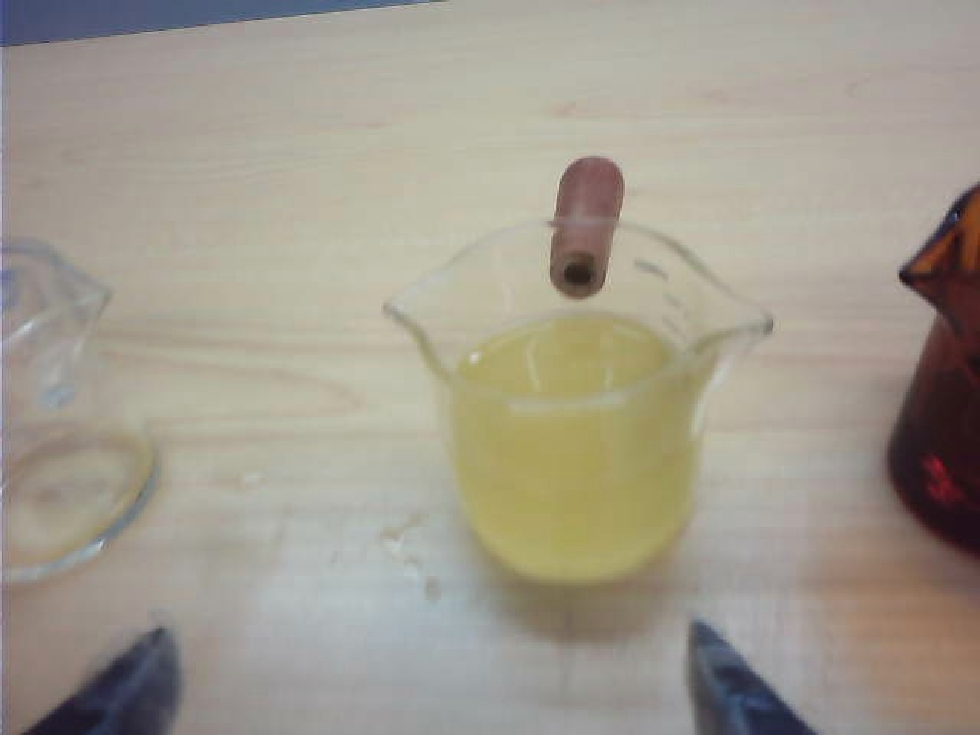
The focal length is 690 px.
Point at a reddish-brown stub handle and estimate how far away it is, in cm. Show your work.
Location: (590, 190)
Endpoints: (556, 221), (611, 231)
Apparent span = √((611 − 556)² + (231 − 221)²) = 56 px
Physical span ≈ 1.4 cm
Distance from the camera = focal length × physical span ÷ apparent span = 690 × 1.4 ÷ 56 = 17.2 cm
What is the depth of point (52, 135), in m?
0.384
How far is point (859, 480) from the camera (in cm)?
16.3
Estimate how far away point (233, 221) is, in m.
0.289
